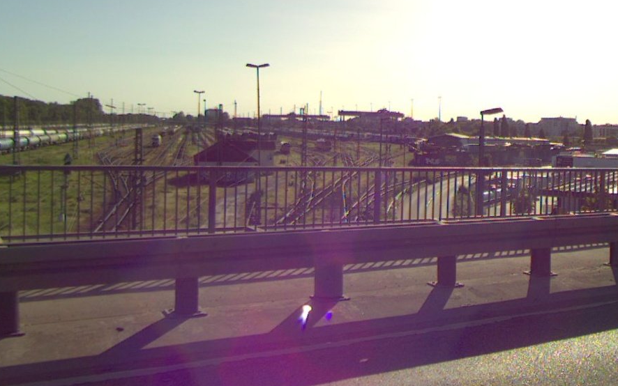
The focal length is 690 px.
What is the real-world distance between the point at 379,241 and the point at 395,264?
143 centimetres

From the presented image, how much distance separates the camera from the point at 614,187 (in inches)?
474

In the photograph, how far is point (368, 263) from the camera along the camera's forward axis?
7.71 meters

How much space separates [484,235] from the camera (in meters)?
6.78

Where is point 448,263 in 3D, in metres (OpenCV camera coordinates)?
(1.44, 0.69, 6.99)

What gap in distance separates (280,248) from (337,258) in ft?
2.07

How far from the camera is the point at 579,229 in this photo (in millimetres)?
7410

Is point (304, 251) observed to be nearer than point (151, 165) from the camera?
Yes

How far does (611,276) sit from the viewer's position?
24.2ft

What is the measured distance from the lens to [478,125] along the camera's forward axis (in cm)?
2368

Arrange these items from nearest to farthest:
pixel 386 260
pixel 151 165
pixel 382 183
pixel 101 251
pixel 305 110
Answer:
pixel 101 251 → pixel 386 260 → pixel 151 165 → pixel 382 183 → pixel 305 110

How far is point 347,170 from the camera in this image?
9.56 meters

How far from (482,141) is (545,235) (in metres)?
16.9

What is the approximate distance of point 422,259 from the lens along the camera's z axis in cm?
802

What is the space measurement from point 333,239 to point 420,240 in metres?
0.93

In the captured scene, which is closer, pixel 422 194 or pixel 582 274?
pixel 582 274

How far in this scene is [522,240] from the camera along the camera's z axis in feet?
23.3

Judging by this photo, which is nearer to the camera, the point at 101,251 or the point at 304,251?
the point at 101,251

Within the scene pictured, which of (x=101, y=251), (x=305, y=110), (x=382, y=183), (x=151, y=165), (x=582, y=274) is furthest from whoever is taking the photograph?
(x=305, y=110)

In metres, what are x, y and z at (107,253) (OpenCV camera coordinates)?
(-1.48, 0.43, 5.41)

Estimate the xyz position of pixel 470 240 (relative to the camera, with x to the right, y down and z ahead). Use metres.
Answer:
(1.63, 0.47, 6.79)

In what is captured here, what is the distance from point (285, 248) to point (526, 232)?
2773mm

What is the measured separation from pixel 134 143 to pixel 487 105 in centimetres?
2426
